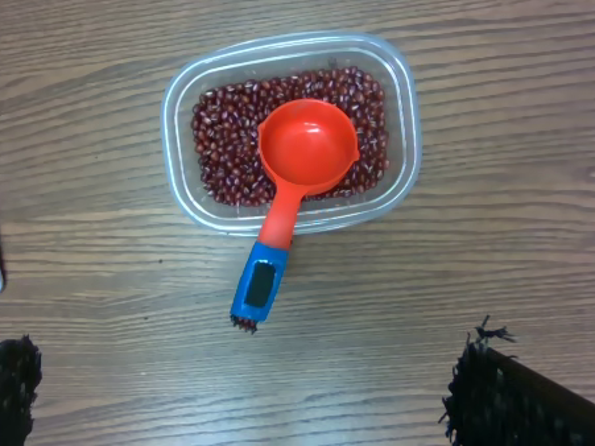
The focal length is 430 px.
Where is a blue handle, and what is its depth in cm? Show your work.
Position in the image: (259, 283)
Opposite edges: (247, 318), (271, 248)
Apparent size = sqrt((271 - 247)**2 + (318 - 248)**2) = 74 px
Real size ~ 4.4 cm
Depth = focal length * real size / apparent size = 430 * 4.4 / 74 = 25.6 cm
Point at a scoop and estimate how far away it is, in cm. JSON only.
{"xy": [309, 136], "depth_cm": 28.6}
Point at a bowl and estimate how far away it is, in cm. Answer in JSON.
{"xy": [282, 56], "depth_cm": 26.7}
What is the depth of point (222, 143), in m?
0.309
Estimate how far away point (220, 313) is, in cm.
35.5
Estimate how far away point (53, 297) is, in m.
0.370
